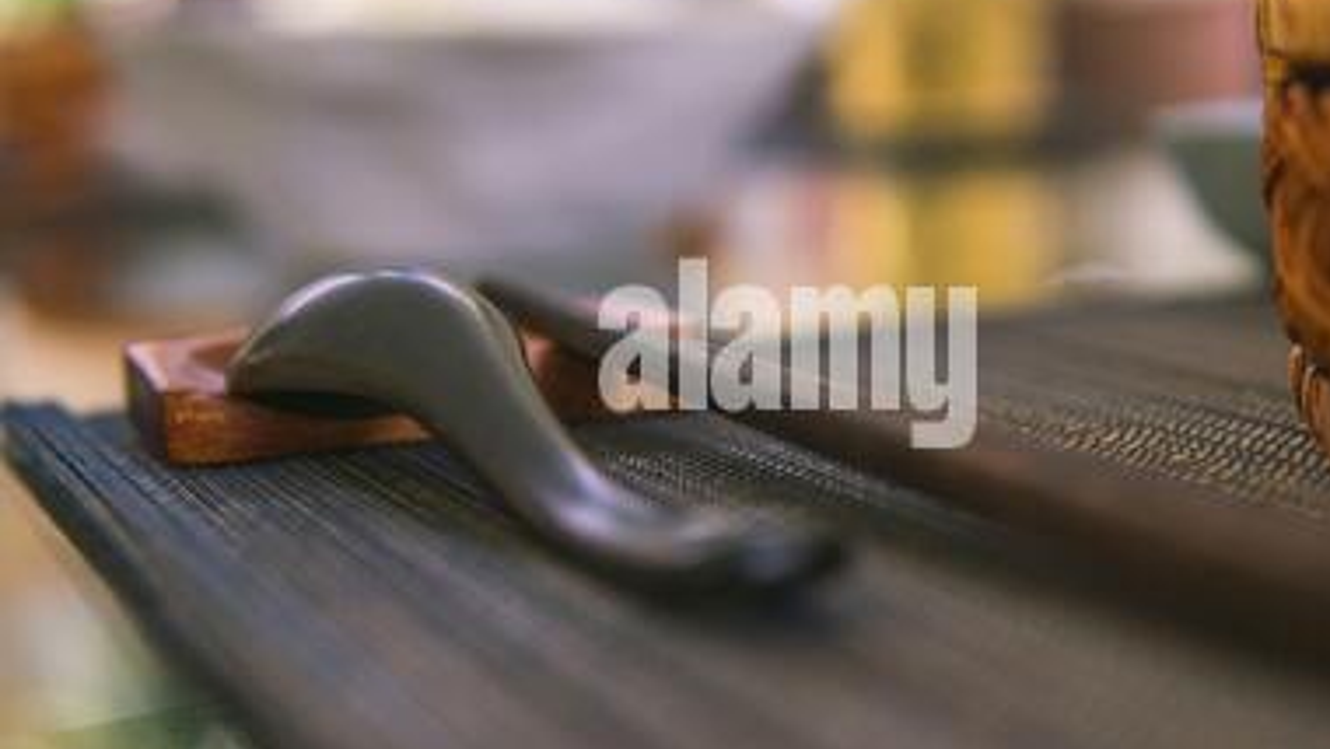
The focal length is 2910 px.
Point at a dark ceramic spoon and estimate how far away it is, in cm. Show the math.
Location: (509, 432)
Edge pixels: (285, 306), (782, 586)
Size in the image = sqrt((782 - 285)^2 + (586 - 306)^2) = 570 px
Real size ≈ 9.3 cm
Distance from the camera = focal length * real size / size in the image = 2910 * 9.3 / 570 = 47.5 cm
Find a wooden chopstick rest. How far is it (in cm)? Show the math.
Location: (281, 432)
Edge pixels: (127, 407), (600, 397)
Size in the image = sqrt((600 - 127)^2 + (407 - 397)^2) = 473 px
Real size ≈ 8.3 cm
Distance from the camera = focal length * real size / size in the image = 2910 * 8.3 / 473 = 51.1 cm
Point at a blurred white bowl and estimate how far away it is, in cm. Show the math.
Location: (453, 124)
Edge pixels: (117, 145), (782, 96)
Size in the image = sqrt((782 - 117)^2 + (145 - 96)^2) = 667 px
Real size ≈ 21.1 cm
Distance from the camera = focal length * real size / size in the image = 2910 * 21.1 / 667 = 92.1 cm
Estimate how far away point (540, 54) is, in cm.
92.2
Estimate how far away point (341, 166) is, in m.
0.90
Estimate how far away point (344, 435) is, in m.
0.52
